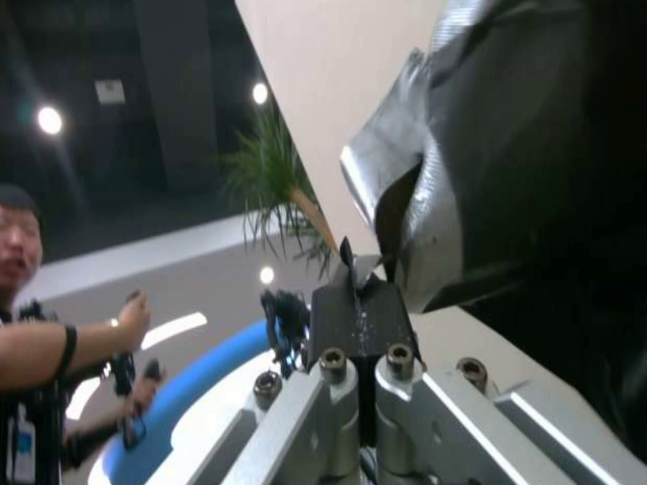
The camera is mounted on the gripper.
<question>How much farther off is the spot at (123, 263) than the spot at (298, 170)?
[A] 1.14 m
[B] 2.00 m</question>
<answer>B</answer>
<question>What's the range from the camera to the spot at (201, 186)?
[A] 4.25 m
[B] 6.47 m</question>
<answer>A</answer>
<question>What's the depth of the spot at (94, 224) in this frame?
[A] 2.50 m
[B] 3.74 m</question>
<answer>B</answer>
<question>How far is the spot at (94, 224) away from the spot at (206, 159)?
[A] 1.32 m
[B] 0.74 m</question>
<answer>A</answer>
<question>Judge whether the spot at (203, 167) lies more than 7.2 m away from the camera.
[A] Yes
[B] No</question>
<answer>B</answer>
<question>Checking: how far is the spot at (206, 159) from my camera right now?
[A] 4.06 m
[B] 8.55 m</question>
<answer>A</answer>
